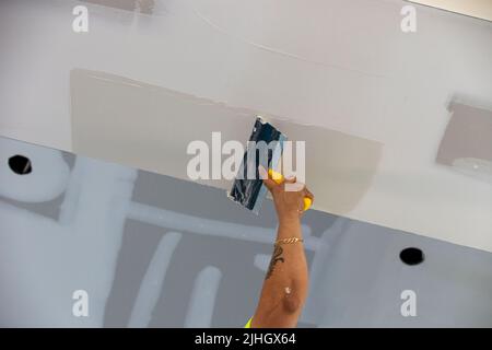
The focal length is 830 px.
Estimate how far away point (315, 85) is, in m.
1.87
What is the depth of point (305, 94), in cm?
187.8
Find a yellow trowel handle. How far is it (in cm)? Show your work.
Pixel: (281, 179)
Edges: (268, 170), (309, 206)
Apparent span = √((309 − 268)² + (206 − 170)²) = 55 px
True span ≈ 12.5 cm
Distance = focal length × true span / apparent span = 830 × 12.5 / 55 = 188.6 cm
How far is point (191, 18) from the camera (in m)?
1.85
